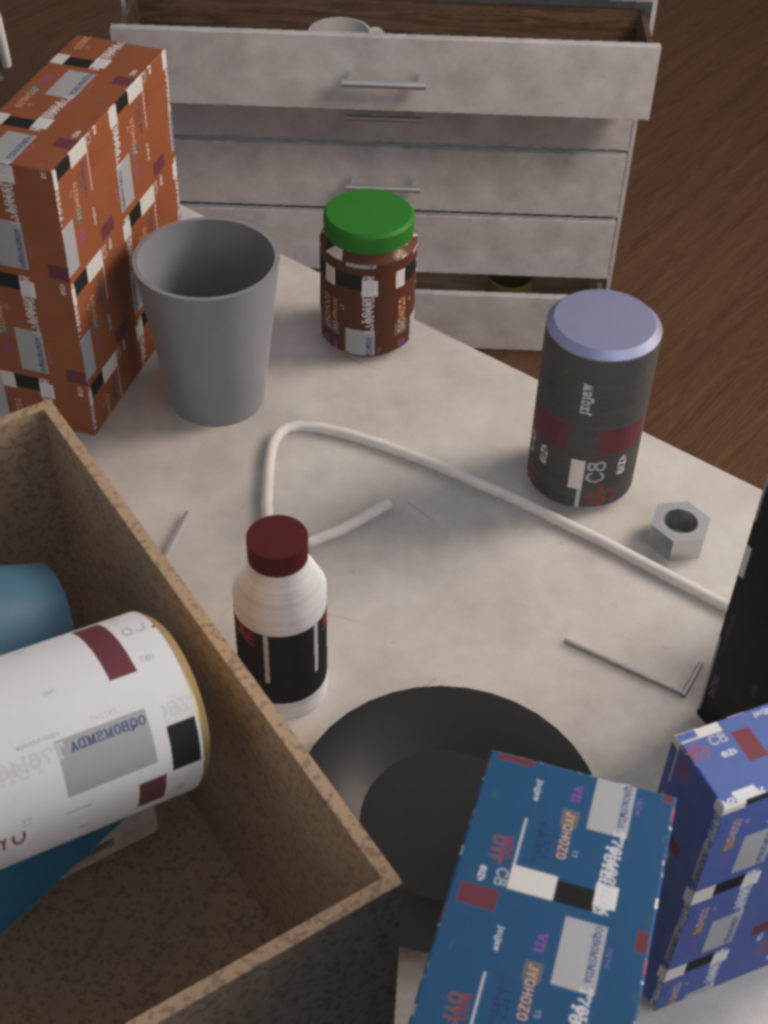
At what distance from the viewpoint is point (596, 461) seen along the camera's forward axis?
81.3 centimetres

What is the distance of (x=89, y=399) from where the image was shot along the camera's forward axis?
86.1 cm

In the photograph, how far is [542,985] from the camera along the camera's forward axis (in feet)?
1.281

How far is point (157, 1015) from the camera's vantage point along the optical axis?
43.3 cm

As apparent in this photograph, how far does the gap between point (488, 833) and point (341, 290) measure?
54.5 centimetres

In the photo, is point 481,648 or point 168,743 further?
point 481,648

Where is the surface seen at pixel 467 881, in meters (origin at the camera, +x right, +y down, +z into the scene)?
(0.025, 0.111, 0.413)

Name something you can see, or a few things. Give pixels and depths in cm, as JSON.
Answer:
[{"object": "hex key", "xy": [639, 673], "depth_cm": 75.0}, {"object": "bottle", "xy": [282, 616], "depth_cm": 66.9}]

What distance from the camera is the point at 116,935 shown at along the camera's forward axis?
2.077 ft

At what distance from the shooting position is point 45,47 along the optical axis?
10.265ft

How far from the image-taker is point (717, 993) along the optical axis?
623mm

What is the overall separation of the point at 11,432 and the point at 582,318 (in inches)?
12.88

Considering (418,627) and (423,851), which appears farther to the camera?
(418,627)

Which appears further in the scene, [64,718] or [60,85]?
[60,85]

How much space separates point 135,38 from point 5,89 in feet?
3.978

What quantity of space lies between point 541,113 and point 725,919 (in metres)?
1.574

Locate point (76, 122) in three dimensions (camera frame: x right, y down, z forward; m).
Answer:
(-0.176, -0.223, 0.787)

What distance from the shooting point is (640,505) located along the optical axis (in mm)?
849
